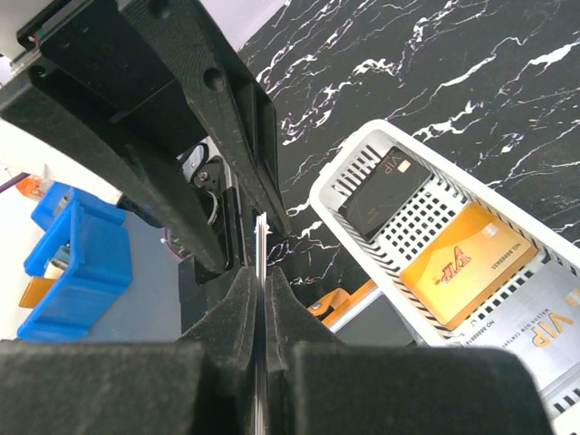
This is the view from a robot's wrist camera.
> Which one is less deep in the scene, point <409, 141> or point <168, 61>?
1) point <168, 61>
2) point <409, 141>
1
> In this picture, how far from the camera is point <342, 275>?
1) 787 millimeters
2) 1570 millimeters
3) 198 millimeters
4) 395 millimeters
4
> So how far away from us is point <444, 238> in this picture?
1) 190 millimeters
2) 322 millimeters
2
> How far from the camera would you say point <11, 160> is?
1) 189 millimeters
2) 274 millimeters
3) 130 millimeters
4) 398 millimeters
4
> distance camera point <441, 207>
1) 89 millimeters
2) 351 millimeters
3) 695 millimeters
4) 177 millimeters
2
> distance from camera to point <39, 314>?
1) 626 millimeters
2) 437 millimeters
1
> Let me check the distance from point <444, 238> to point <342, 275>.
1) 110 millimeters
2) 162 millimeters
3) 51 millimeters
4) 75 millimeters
1
